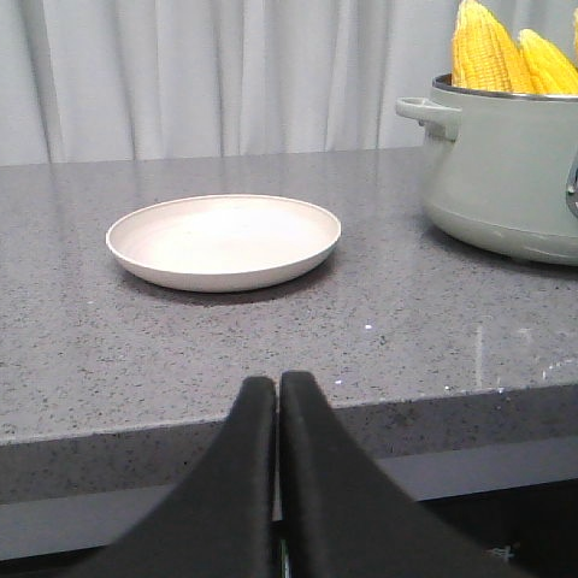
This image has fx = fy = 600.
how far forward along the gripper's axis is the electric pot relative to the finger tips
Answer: Approximately 328 mm.
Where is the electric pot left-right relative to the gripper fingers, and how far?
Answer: 197 mm to the right, approximately.
